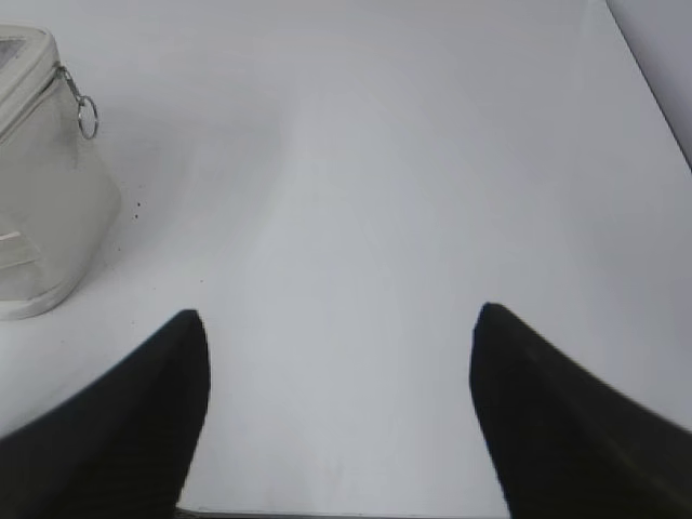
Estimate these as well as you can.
> Pixel <354, 460> and pixel <507, 249>: how much farther off is the second one? Use a full sentence.
Pixel <507, 249> sits deeper in the scene than pixel <354, 460>, by 86 mm.
> depth check: pixel <461, 438> beyond pixel <277, 135>?
Nope
> Seen from the camera, which is farther off, pixel <149, 76> or pixel <197, 484>? Use a full sentence.
In this photo, of pixel <149, 76> and pixel <197, 484>, the more distant one is pixel <149, 76>.
> Quick one: depth of pixel <398, 296>? Use a full sentence.
Pixel <398, 296> has a depth from the camera of 370 mm.
> How far are pixel <398, 296> and pixel <277, 135> from each other? Use a full sentence.
The distance from pixel <398, 296> to pixel <277, 135> is 191 mm.
> How far apart, point to point, are pixel <461, 438> and pixel <354, 460>? Use a full sentence.
Pixel <461, 438> and pixel <354, 460> are 64 mm apart.
